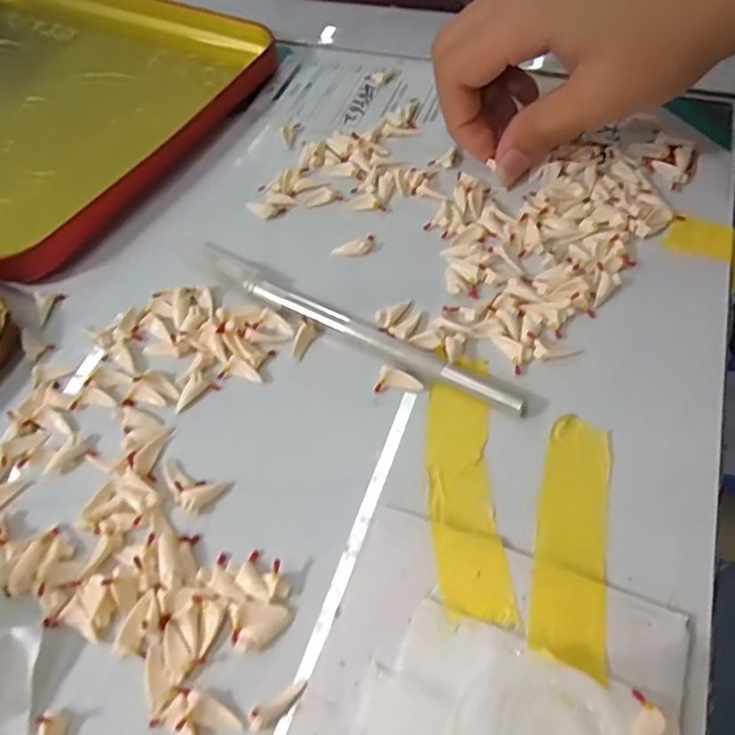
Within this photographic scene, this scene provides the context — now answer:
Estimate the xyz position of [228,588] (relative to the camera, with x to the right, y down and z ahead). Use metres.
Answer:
(-0.040, 0.064, 0.176)

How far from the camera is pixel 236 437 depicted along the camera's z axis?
0.209 metres

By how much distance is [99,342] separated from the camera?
0.768 ft

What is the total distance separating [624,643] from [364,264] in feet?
0.527

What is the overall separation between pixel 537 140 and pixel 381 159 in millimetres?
70

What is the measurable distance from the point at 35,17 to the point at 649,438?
0.432 m

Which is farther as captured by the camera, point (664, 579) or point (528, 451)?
point (528, 451)

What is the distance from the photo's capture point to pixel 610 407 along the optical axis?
0.678 ft

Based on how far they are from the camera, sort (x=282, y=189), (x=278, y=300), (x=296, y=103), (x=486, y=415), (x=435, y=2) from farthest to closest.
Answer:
(x=435, y=2), (x=296, y=103), (x=282, y=189), (x=278, y=300), (x=486, y=415)

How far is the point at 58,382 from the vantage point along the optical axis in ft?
0.738

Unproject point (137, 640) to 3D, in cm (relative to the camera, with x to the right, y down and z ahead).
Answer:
(-6.5, 7.7, 17.0)

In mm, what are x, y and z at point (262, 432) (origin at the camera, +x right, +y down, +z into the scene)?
(-36, 23, 210)

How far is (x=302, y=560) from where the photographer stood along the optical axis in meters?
0.182

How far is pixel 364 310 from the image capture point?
236mm

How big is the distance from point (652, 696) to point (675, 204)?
0.190 meters

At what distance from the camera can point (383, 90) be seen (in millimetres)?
316

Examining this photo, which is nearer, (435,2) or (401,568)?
(401,568)

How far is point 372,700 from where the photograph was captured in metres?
0.155

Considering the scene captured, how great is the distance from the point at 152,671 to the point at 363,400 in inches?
4.05

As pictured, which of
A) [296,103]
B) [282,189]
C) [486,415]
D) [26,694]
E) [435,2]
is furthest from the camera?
[435,2]

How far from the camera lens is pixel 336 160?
28.2 cm

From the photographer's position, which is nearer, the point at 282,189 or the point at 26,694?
the point at 26,694

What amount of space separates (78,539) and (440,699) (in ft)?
0.392
